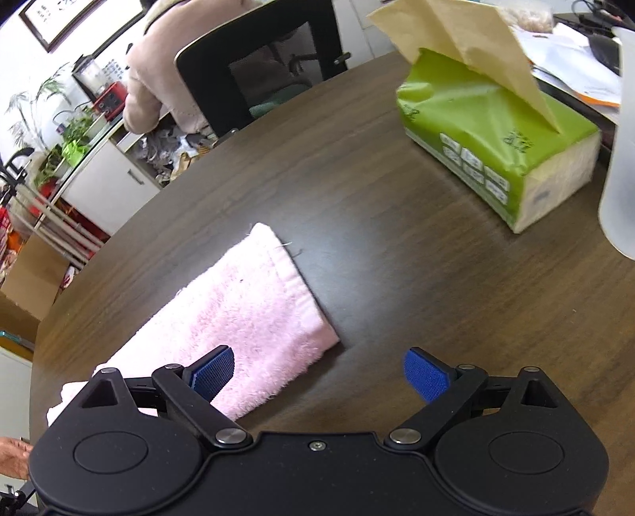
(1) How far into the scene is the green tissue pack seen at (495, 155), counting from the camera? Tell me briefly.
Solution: Approximately 13.7 cm.
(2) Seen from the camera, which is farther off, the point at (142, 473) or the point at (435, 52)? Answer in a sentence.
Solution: I think the point at (435, 52).
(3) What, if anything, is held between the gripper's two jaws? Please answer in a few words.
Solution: Nothing; the jaws are empty.
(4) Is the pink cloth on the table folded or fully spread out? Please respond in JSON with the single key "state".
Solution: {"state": "folded"}
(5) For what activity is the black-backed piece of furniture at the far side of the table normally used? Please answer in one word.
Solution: Sitting
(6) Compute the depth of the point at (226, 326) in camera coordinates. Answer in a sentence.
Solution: The camera is 21.2 cm from the point at (226, 326).
